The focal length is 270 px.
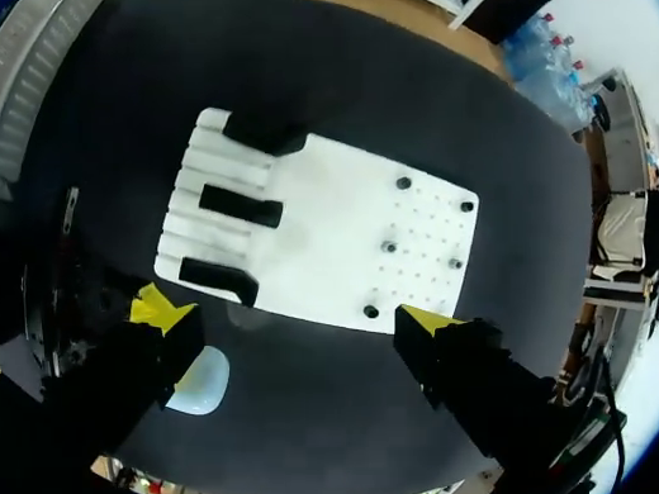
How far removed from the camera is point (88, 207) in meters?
0.188

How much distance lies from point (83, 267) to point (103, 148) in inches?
5.00

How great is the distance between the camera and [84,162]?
0.182 metres

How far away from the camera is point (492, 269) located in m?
0.274

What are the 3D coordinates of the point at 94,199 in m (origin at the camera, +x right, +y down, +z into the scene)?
(-0.234, -0.040, 0.189)

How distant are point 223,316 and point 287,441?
0.547 feet

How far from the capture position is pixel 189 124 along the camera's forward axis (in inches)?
8.09

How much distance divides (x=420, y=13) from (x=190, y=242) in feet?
5.514

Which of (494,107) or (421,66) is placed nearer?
(421,66)

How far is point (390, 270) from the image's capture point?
243mm

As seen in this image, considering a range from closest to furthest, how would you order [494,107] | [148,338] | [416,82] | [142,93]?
1. [148,338]
2. [142,93]
3. [416,82]
4. [494,107]

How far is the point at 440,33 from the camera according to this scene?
1054 millimetres

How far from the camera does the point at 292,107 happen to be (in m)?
0.223

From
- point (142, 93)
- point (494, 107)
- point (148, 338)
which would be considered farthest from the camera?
point (494, 107)

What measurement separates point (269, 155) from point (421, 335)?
17.9cm

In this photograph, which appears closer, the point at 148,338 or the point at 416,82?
the point at 148,338

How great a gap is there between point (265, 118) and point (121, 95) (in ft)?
0.560

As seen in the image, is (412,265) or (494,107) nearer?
(412,265)

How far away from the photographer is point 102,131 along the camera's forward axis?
184mm

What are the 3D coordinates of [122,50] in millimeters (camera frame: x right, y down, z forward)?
(-242, -225, 176)

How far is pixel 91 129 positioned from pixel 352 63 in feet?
0.967

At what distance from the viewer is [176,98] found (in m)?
0.200

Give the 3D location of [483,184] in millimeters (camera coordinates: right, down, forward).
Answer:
(178, -66, 265)
